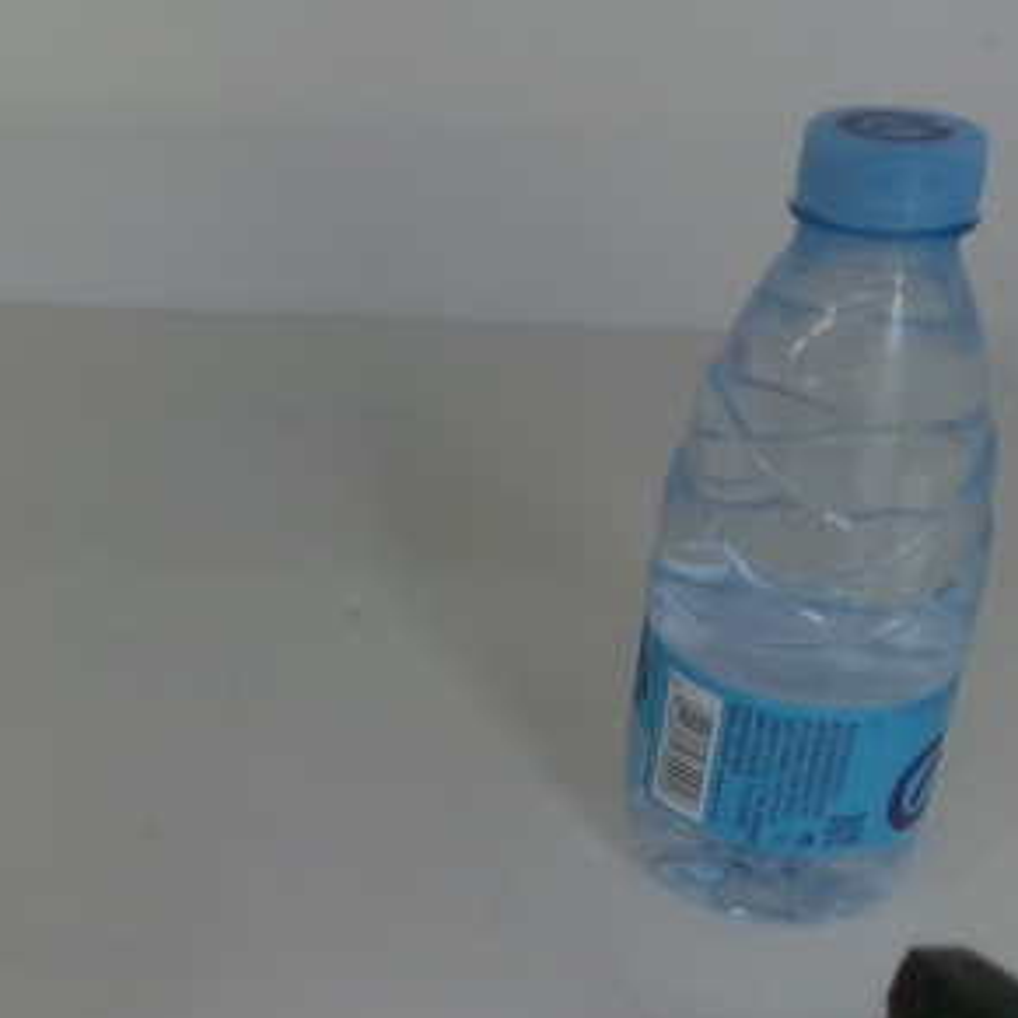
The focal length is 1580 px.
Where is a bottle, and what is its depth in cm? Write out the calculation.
Position in the image: (827, 509)
Edge pixels: (757, 914), (898, 111)
Size in the image = sqrt((898 - 757)**2 + (914 - 111)**2) = 815 px
True size ~ 16.3 cm
Distance from the camera = focal length * true size / size in the image = 1580 * 16.3 / 815 = 31.6 cm
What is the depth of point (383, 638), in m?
0.439
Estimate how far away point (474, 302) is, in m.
0.628
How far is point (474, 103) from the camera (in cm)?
58.5
